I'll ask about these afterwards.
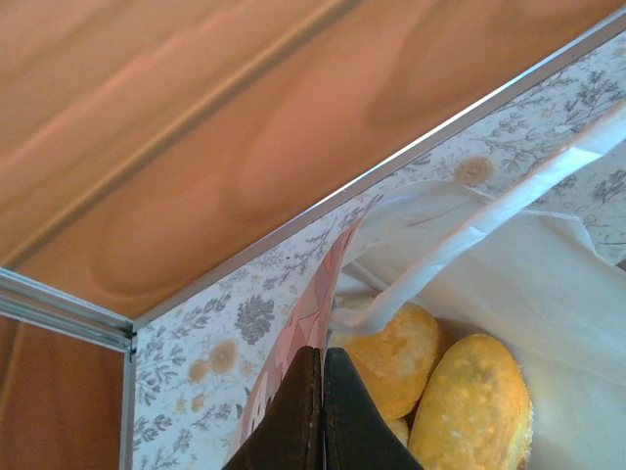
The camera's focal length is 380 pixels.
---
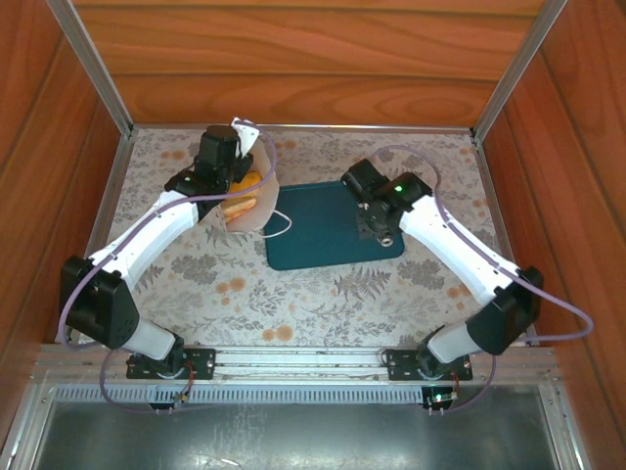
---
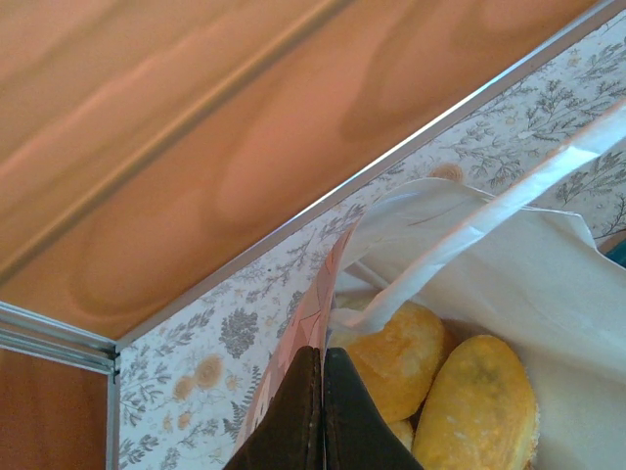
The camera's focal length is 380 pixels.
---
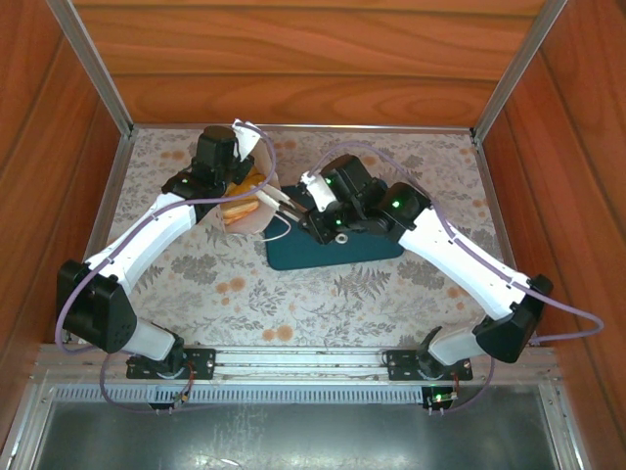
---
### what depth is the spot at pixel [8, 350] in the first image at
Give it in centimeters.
Around 46.5 cm.

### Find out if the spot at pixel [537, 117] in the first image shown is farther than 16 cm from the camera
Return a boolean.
True

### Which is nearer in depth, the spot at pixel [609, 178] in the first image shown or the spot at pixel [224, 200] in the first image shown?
The spot at pixel [609, 178] in the first image shown.

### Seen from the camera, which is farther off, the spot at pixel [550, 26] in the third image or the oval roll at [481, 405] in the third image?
The spot at pixel [550, 26] in the third image.

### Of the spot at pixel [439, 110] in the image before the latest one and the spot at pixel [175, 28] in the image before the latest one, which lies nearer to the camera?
The spot at pixel [175, 28] in the image before the latest one.

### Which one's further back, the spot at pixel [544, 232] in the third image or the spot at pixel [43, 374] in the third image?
The spot at pixel [43, 374] in the third image.

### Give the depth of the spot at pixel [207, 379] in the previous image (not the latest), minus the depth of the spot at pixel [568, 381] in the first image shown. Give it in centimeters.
23.3 cm.

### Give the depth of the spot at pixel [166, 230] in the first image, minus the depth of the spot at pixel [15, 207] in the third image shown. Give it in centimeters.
9.6 cm.

